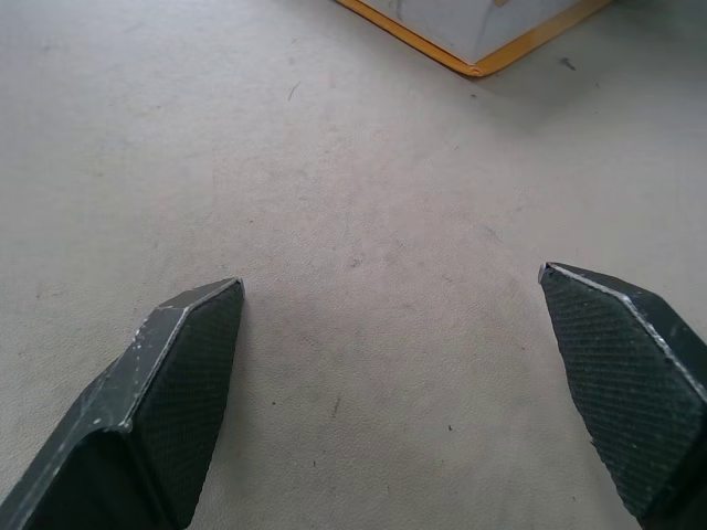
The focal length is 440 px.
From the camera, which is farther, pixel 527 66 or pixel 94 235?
pixel 527 66

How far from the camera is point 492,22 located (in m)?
0.152

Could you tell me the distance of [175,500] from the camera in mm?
67

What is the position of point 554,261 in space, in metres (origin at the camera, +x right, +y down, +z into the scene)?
(0.055, -0.002, 0.119)

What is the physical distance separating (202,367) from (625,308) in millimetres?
75

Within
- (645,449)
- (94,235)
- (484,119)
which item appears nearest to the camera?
(645,449)

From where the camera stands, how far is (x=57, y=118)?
0.127m

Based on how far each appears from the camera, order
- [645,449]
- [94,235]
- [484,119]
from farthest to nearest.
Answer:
[484,119], [94,235], [645,449]

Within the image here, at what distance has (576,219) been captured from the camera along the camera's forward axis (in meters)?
0.128

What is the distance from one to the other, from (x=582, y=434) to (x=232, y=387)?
0.253ft

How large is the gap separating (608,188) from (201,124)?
12.8 centimetres

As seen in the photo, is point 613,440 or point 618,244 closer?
point 613,440

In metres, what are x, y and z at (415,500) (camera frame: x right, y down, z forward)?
(0.012, 0.046, 0.085)

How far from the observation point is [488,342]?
10.3cm

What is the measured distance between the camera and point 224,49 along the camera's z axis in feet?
0.513

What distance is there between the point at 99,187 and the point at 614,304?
0.123 metres

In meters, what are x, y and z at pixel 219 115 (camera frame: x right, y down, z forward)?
(-0.042, -0.047, 0.135)

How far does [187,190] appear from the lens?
0.118 metres

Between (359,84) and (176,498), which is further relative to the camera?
(359,84)

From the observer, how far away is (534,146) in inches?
5.72

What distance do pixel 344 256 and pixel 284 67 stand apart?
8.4 centimetres

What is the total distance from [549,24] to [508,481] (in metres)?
0.183

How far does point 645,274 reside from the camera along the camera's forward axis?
0.380ft
